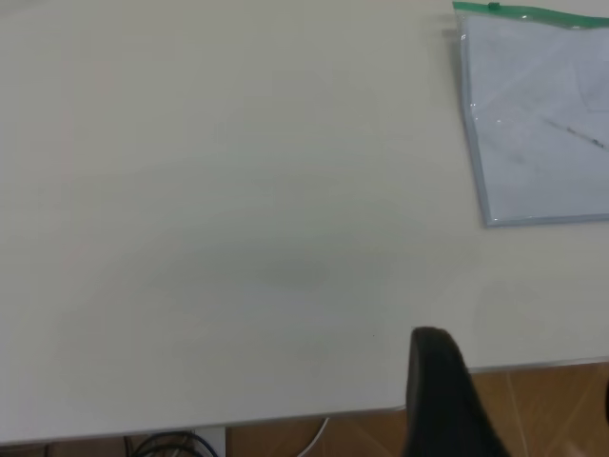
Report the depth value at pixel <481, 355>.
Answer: ~45.7 centimeters.
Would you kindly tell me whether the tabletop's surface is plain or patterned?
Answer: Plain
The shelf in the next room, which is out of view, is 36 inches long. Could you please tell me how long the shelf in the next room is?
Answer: The shelf in the next room is 36 inches long.
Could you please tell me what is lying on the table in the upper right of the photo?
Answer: A translucent pouch with a green strip
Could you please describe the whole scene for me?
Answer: The photo looks down on a pale, mostly empty tabletop, with a translucent pouch that has a green top strip lying at the upper right. Dark gripper fingers show at the lower right. Beyond the table's near edge there is a brown floor and some dark cables at the lower left.
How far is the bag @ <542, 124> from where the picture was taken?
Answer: ~54.6 centimeters.
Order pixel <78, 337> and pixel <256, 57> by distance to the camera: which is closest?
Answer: Pixel <78, 337>.
